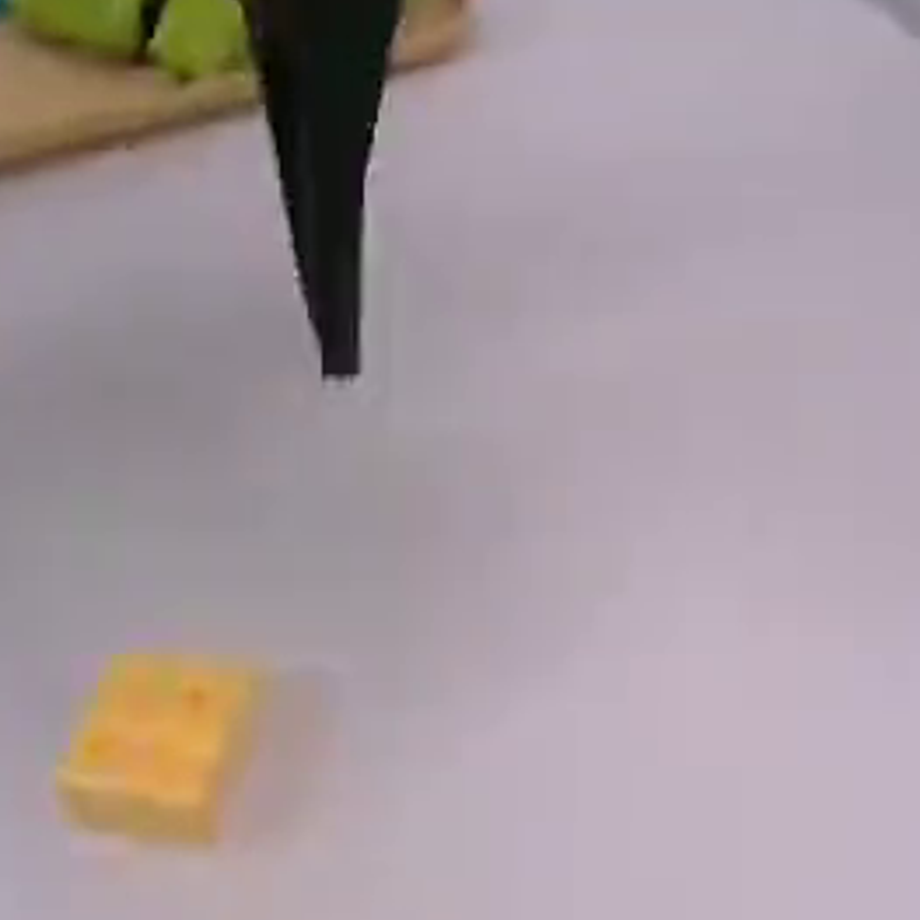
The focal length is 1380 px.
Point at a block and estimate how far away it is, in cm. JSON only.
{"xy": [162, 732], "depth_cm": 30.1}
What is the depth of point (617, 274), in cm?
44.5
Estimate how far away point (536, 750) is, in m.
0.327
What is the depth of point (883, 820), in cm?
32.1
